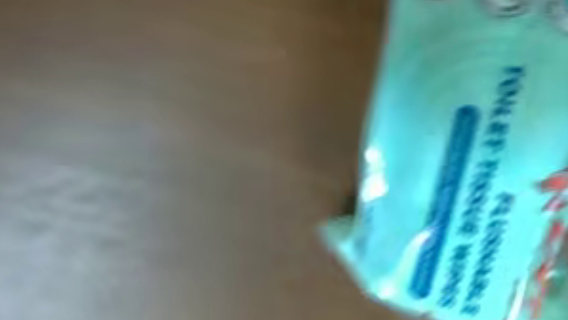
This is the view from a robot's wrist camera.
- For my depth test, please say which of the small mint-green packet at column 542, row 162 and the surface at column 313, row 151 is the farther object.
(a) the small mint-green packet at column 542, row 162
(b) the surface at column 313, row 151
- b
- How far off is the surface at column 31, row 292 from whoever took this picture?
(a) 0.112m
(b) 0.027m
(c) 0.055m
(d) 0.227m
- d
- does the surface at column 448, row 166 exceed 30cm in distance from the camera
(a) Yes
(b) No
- b
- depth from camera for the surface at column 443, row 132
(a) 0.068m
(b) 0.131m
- b
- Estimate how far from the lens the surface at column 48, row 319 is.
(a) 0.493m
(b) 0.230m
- b
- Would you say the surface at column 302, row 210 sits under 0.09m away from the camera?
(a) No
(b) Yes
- a
